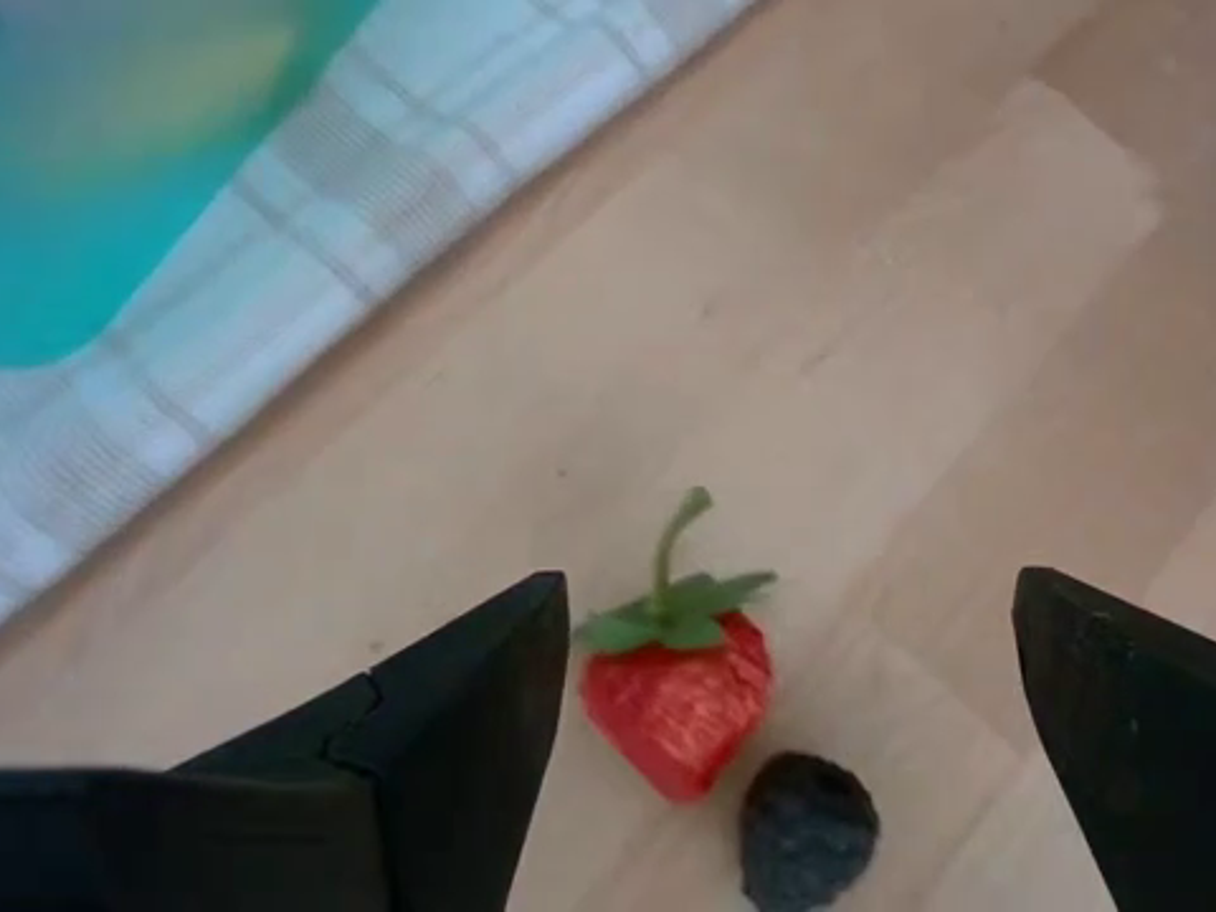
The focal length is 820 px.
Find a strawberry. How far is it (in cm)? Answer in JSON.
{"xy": [680, 667], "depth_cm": 13.1}
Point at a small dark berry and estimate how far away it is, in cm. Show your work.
Pixel: (809, 822)
Opposite edges: (741, 832), (877, 832)
Span in pixels = 877 - 741 = 136 px
Actual span: about 2.3 cm
Distance = focal length * actual span / span in pixels = 820 * 2.3 / 136 = 13.9 cm
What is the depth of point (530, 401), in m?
0.17
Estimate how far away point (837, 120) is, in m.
0.19
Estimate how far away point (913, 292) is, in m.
0.18
